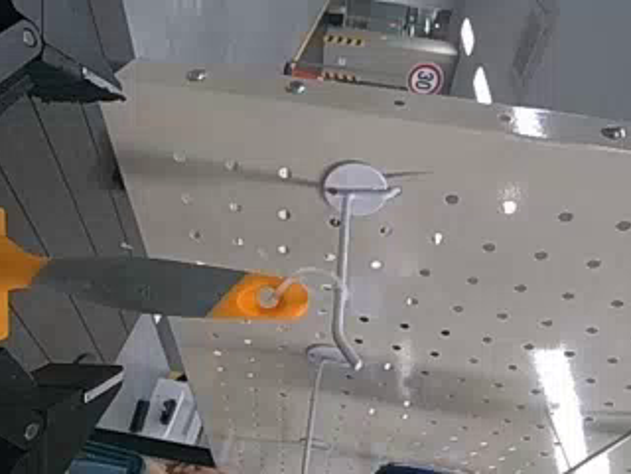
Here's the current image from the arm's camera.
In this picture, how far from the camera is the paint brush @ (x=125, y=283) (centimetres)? Roughly 17.0 cm.
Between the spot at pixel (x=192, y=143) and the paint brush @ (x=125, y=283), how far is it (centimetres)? Roughly 8.5 cm.
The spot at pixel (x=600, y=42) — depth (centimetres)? Roughly 243.1 cm.
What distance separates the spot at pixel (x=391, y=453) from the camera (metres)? Roughly 0.468 m.
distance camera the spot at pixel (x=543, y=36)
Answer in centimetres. Roughly 271.9 cm.
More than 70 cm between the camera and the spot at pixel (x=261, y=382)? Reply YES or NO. NO.
